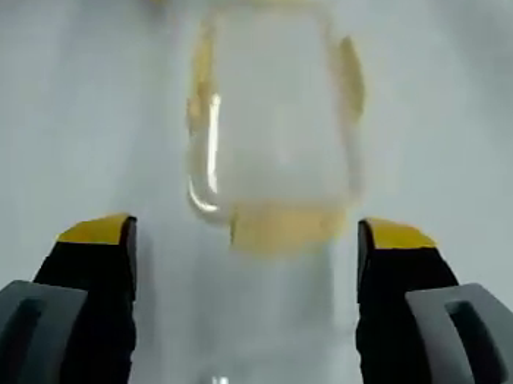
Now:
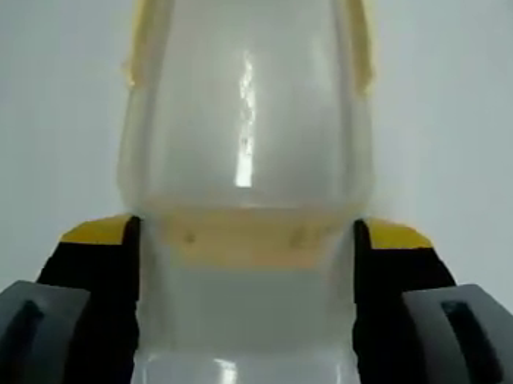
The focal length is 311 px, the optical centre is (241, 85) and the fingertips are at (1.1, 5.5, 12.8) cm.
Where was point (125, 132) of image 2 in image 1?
[185, 153]
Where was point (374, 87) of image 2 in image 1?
[361, 118]
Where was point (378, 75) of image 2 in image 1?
[363, 110]
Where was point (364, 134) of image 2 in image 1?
[359, 149]
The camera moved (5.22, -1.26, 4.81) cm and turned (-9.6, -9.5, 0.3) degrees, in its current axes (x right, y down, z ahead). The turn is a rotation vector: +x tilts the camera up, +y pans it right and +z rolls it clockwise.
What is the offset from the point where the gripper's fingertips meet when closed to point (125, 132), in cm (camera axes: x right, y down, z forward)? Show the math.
Same point in image 1: (185, 153)
Lens distortion: small
With the camera's turn undone = (185, 153) rotated by (9.6, 9.5, -0.3) degrees = (238, 99)
Parallax in x = 238 − 125 = 113 px
Pixels from centre = 238 − 241 = -3 px
Depth = (focal length × move right − pixels from centre × move ahead) ÷ parallax = (311 × 5.22 − (-3) × 4.81) ÷ 113 = (1623.42 − (-14.43)) ÷ 113 = 1637.85 ÷ 113 = 14.5 cm
Right of the camera ≈ -5.7 cm
Down from the camera ≈ 2.3 cm
From the fingertips = (right, down, depth) − fingertips = (-5.7, 2.3, 14.5) − (1.1, 5.5, 12.8) = (-6.8, -3.2, 1.7) cm
Between the fingers? no
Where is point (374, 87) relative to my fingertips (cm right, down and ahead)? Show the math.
Same point in image 1: (361, 118)
Lens distortion: small
With the camera's turn undone = (361, 118) rotated by (9.6, 9.5, -0.3) degrees = (424, 65)
Parallax in x = 424 − 374 = 50 px
Pixels from centre = 424 − 241 = 183 px
Depth = (focal length × move right − pixels from centre × move ahead) ÷ parallax = (311 × 5.22 − 183 × 4.81) ÷ 50 = (1623.42 − 880.23) ÷ 50 = 743.19 ÷ 50 = 14.9 cm
Right of the camera ≈ 6.7 cm
Down from the camera ≈ 0.1 cm
From the fingertips = (right, down, depth) − fingertips = (6.7, 0.1, 14.9) − (1.1, 5.5, 12.8) = (5.6, -5.4, 2.1) cm
Between the fingers? no
